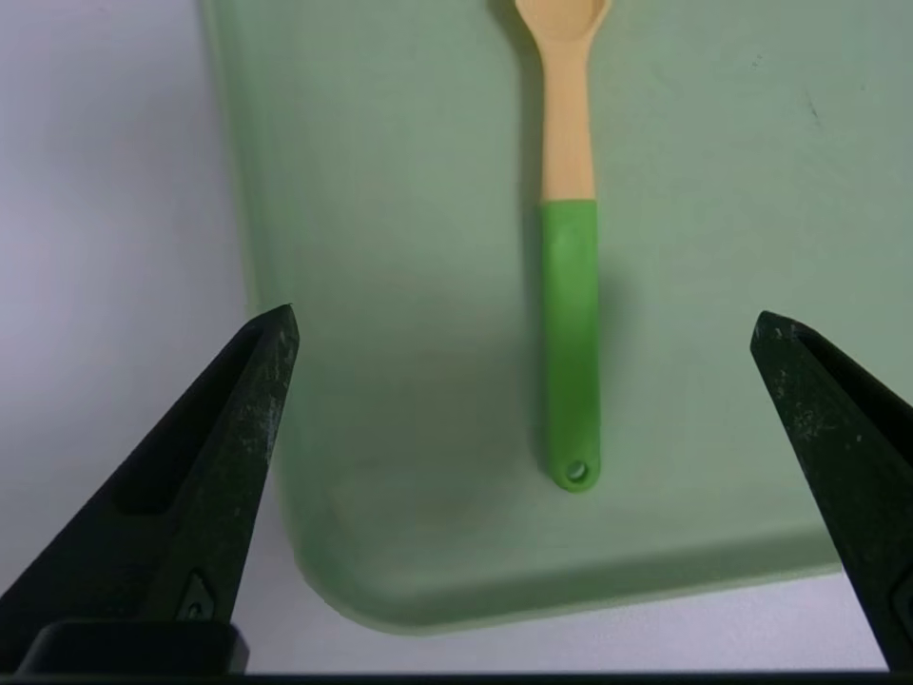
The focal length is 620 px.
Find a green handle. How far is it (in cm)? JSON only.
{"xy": [567, 215], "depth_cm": 15.4}
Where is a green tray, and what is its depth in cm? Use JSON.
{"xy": [842, 141], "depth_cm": 16.9}
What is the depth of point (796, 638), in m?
0.174
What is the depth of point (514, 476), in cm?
16.9
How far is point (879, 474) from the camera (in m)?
0.084
